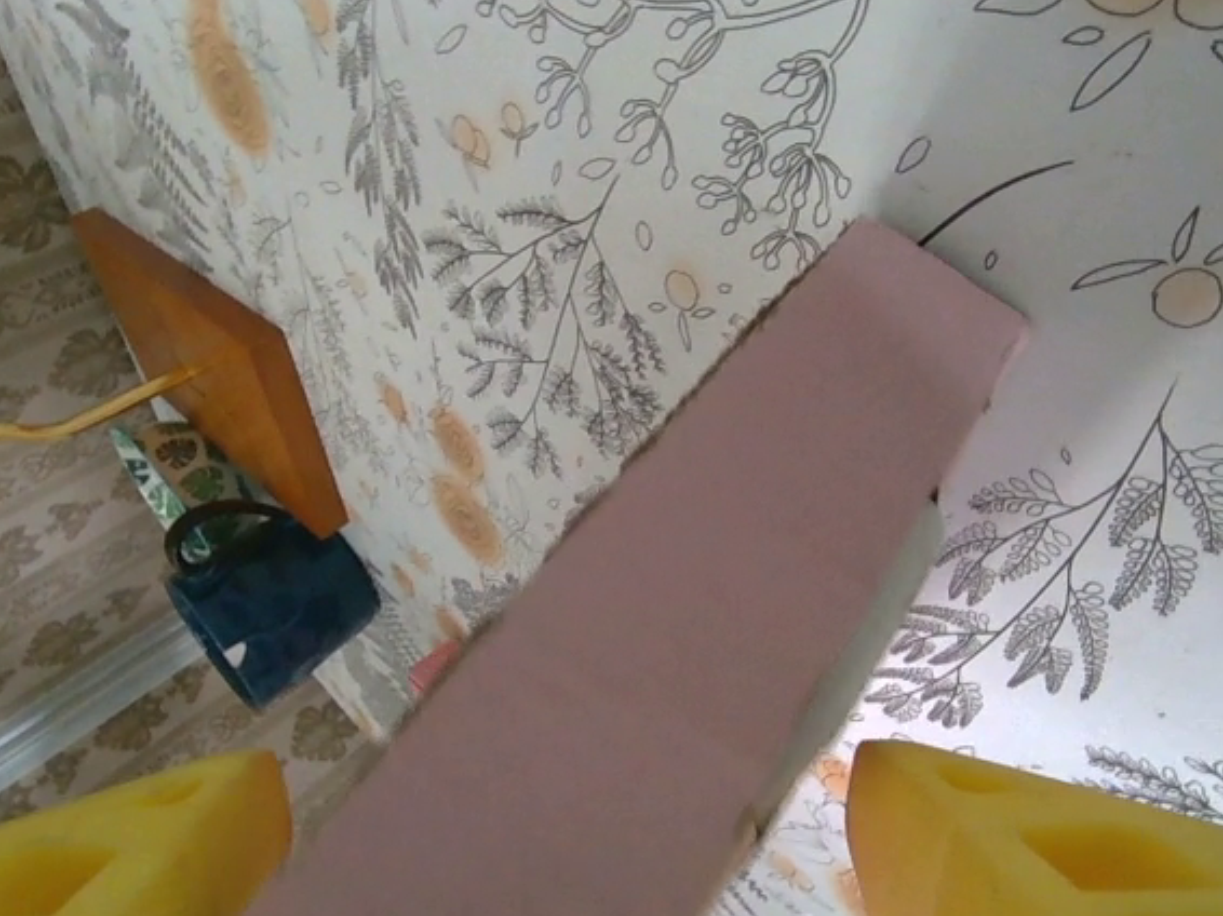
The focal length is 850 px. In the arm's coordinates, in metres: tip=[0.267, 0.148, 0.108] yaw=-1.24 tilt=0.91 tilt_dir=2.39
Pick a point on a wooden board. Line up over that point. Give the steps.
Wooden board: pixel (247, 402)
Going straight down, the gripper lands at: (1001, 392)
Error right in the picture ≈ -0.294 m
Error up in the picture ≈ -0.178 m
Picture right, in the arm's axes = (cos(yaw), sin(yaw)) = (cos(-1.24), sin(-1.24)) = (0.325, -0.946)
Picture up, in the arm's axes = (-sin(yaw), cos(yaw)) = (0.946, 0.325)
Move = error right * picture right + error up * picture up = -0.294 * (0.325, -0.946) + (-0.178) * (0.946, 0.325) = (-0.264, 0.220) m
New position = tip + move = (0.267, 0.148) + (-0.264, 0.220) = (0.003, 0.368) m
Distance to move = sqrt((-0.264)^2 + 0.220^2) = 0.344 m
Lined up before the move (within 0.02 m)? 0.344 >= 0.02, so no
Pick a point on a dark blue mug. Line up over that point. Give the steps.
Dark blue mug: pixel (277, 597)
Going straight down, the gripper lands at: (1001, 392)
Error right in the picture ≈ -0.261 m
Error up in the picture ≈ -0.275 m
Picture right, in the arm's axes = (cos(yaw), sin(yaw)) = (cos(-1.24), sin(-1.24)) = (0.325, -0.946)
Picture up, in the arm's axes = (-sin(yaw), cos(yaw)) = (0.946, 0.325)
Move = error right * picture right + error up * picture up = -0.261 * (0.325, -0.946) + (-0.275) * (0.946, 0.325) = (-0.345, 0.158) m
New position = tip + move = (0.267, 0.148) + (-0.345, 0.158) = (-0.078, 0.306) m
Distance to move = sqrt((-0.345)^2 + 0.158^2) = 0.379 m
Lined up before the move (within 0.02 m)? 0.379 >= 0.02, so no
